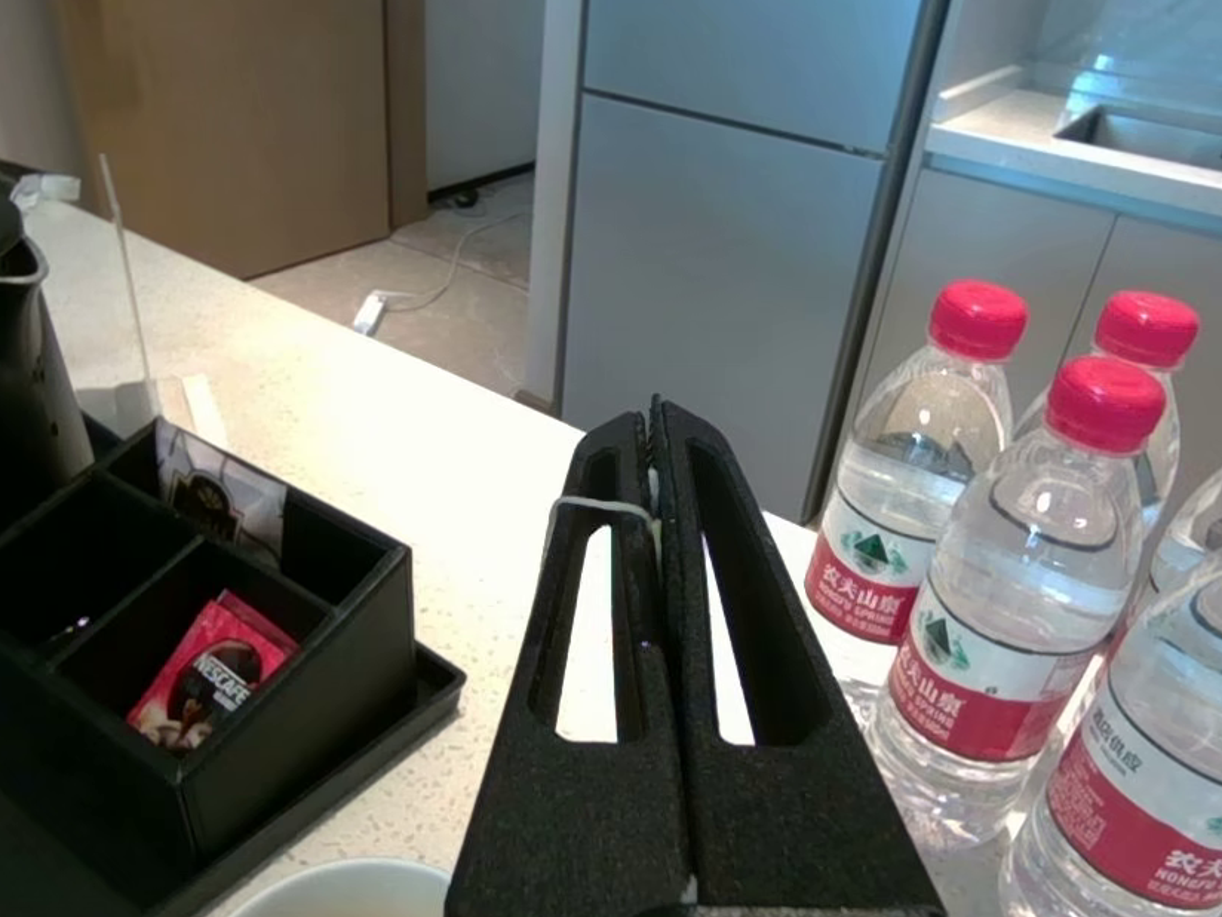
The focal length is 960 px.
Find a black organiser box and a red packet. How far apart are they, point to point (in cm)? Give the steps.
Black organiser box: pixel (103, 558), depth ≈ 44.9 cm
Red packet: pixel (235, 647), depth ≈ 38.5 cm
Difference across the image ≈ 9.1 cm
Depth difference = 44.9 − 38.5 = 6.4 cm
Distance = √(difference across the image² + depth difference²) = √(9.1² + 6.4²) = 11.1 cm
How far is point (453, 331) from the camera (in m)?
2.567
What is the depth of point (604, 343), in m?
1.868
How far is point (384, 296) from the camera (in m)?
2.734
